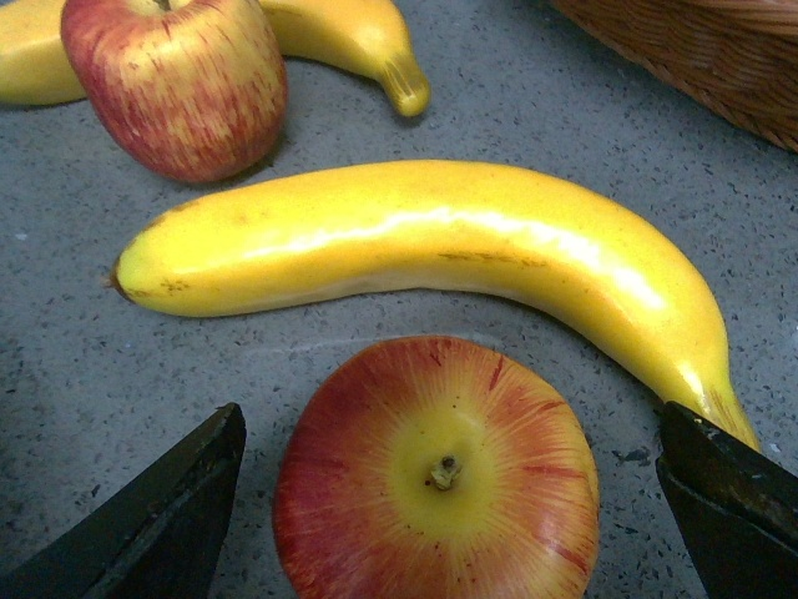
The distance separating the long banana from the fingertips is 0.061 m.
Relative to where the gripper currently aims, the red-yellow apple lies 0.002 m to the left and 0.003 m down.
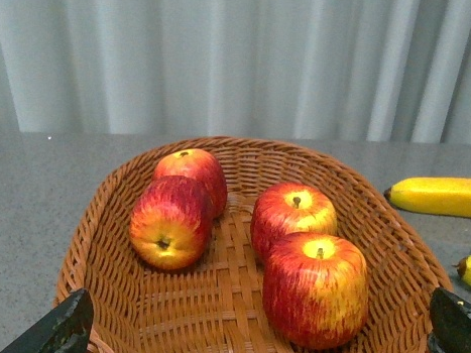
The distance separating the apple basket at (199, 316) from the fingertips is 0.196 m.
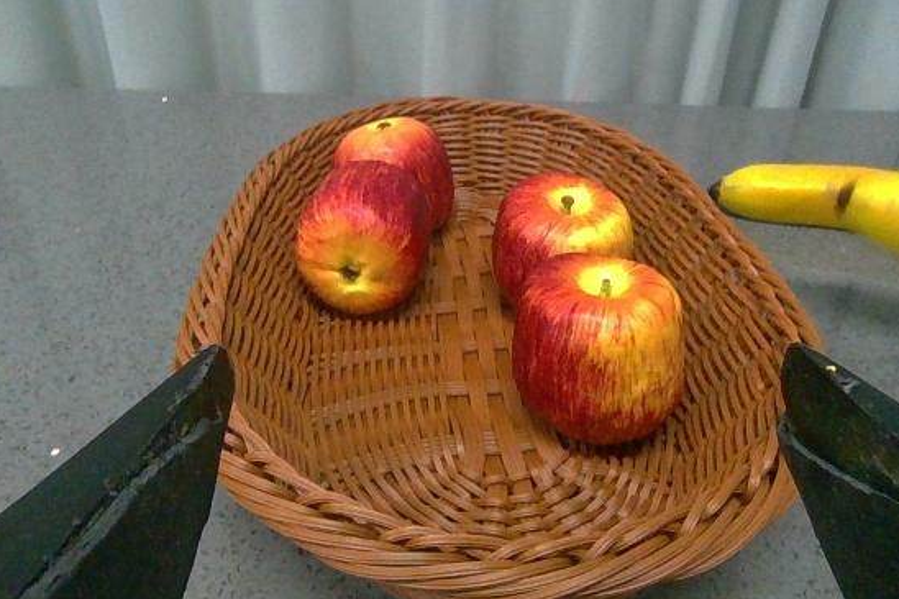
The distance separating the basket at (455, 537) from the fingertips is 0.082 m.
